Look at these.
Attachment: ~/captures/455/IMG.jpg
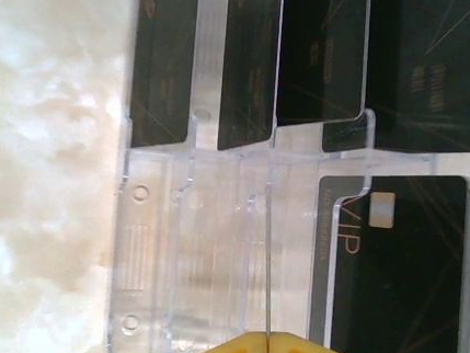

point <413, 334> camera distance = 12.1 centimetres
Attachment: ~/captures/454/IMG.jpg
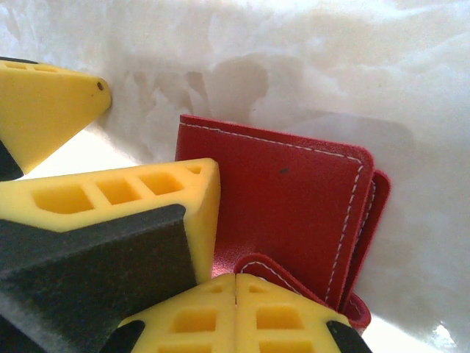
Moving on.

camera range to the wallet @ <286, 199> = 8.7 centimetres
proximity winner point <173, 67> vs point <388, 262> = Point <388, 262>
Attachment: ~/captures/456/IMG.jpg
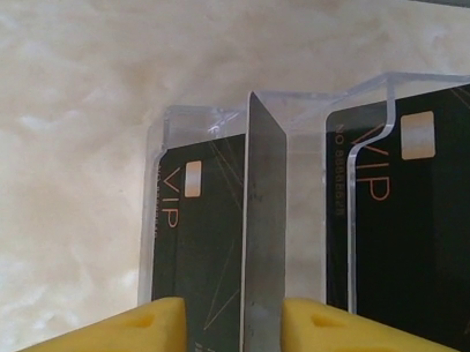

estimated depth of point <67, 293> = 15.5 centimetres
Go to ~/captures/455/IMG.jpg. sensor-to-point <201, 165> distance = 21.5 centimetres
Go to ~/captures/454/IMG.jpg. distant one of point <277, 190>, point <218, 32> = Point <218, 32>
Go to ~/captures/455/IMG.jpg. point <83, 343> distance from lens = 20.2 centimetres
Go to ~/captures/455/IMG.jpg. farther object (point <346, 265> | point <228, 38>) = Point <228, 38>
